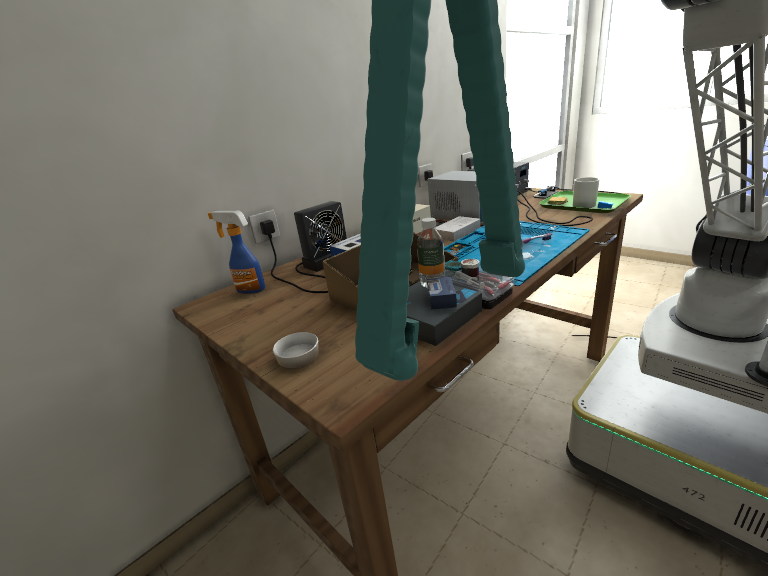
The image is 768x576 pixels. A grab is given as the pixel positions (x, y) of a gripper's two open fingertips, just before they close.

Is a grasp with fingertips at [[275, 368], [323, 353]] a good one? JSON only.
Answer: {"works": true}

